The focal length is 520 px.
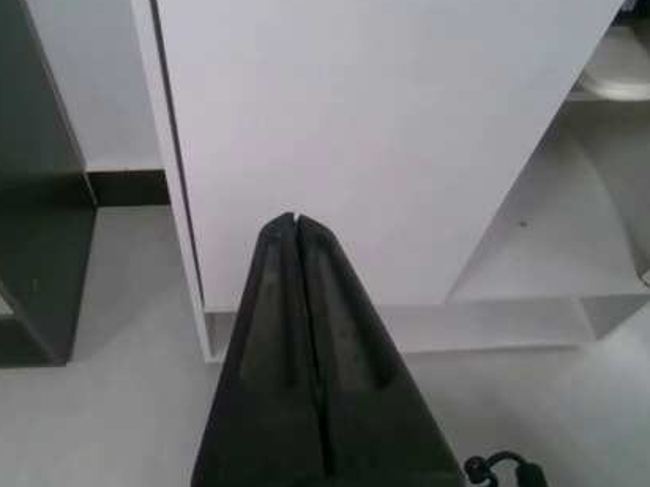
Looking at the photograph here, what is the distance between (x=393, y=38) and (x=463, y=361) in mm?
495

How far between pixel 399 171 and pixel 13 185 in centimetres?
38.4

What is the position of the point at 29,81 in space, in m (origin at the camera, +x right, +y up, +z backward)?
(-0.328, 0.181, -0.538)

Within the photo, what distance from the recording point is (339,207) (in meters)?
0.434

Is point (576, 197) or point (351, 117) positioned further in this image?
point (576, 197)

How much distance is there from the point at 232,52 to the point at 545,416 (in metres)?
0.592

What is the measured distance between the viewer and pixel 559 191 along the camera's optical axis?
26.89 inches

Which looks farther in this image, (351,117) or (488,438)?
(488,438)

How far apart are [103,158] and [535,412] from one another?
66.5 centimetres

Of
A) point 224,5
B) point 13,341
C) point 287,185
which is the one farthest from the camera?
point 13,341

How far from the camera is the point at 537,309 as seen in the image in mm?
720

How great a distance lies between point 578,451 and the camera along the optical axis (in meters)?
0.660

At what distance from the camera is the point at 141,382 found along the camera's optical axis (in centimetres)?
62.8

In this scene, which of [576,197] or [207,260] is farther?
[576,197]

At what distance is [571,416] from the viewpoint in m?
0.683

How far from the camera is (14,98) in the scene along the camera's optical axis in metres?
0.502

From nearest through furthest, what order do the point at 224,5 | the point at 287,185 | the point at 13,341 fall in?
the point at 224,5
the point at 287,185
the point at 13,341

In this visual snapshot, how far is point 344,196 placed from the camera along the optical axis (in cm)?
42.4

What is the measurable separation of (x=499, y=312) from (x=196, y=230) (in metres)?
0.443

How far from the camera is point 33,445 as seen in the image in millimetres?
567

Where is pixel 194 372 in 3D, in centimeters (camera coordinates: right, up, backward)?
(-16.7, -16.6, -64.6)

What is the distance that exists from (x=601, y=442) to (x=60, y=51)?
799 millimetres

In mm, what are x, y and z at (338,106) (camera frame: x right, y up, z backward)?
(8, 91, -352)
